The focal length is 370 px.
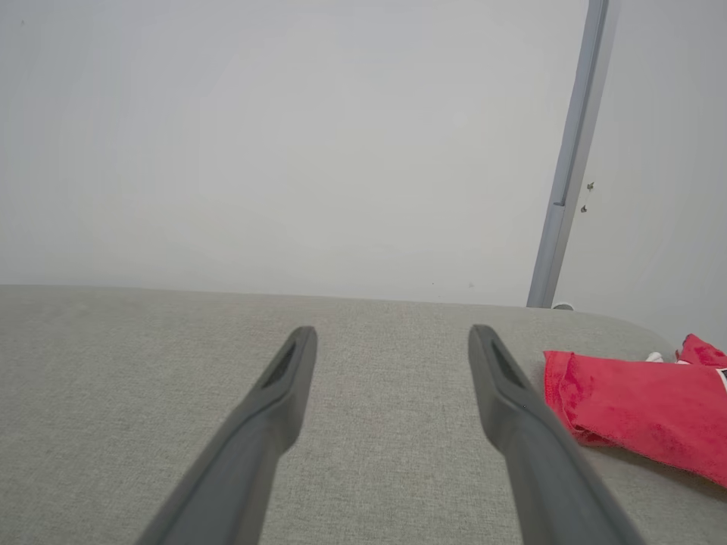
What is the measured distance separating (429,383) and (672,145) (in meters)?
0.574

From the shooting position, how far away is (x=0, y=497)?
0.762 feet

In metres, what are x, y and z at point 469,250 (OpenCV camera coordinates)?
(0.176, -0.035, 0.612)

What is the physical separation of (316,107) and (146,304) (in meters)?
0.347

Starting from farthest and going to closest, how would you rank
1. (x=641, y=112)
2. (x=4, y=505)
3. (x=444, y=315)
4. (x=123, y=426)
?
(x=641, y=112) → (x=444, y=315) → (x=123, y=426) → (x=4, y=505)

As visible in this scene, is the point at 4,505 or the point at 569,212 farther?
the point at 569,212

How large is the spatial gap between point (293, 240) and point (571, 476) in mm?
592

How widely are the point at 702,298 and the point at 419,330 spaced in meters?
0.616

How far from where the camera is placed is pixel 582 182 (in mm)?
592

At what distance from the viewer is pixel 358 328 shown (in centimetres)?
40.2

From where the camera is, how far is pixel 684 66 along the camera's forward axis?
0.513 meters

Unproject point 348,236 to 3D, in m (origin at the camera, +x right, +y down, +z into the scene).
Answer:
(-0.023, -0.058, 0.618)

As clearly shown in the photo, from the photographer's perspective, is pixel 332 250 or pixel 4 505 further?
pixel 332 250

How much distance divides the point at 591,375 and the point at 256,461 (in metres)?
0.305

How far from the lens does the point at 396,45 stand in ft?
1.656

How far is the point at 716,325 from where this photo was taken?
0.667 meters

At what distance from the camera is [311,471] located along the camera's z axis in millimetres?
246

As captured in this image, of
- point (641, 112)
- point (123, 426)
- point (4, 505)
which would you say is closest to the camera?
point (4, 505)

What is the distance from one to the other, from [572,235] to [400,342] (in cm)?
42.8

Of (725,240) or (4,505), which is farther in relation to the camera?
(725,240)

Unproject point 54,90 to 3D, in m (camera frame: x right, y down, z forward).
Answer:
(-0.458, -0.270, 0.562)

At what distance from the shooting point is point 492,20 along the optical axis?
48.3 cm

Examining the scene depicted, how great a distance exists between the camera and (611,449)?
26.1cm
